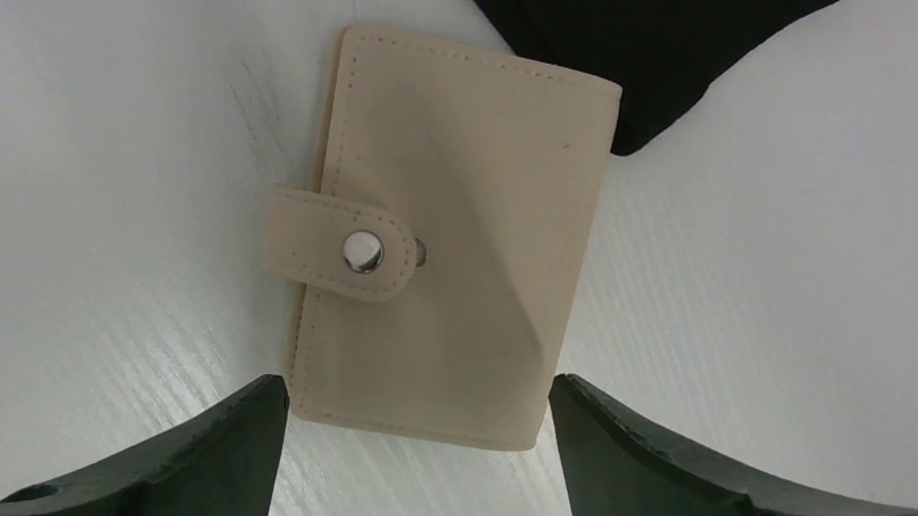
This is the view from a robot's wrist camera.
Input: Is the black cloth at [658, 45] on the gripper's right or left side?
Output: right
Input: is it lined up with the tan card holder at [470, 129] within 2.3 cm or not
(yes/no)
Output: no
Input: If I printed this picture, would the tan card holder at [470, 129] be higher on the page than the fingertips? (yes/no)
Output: yes
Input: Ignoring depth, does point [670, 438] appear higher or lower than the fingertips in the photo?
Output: lower
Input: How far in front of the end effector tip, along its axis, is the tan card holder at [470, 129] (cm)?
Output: 5 cm
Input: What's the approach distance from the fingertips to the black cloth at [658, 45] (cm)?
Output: 7 cm
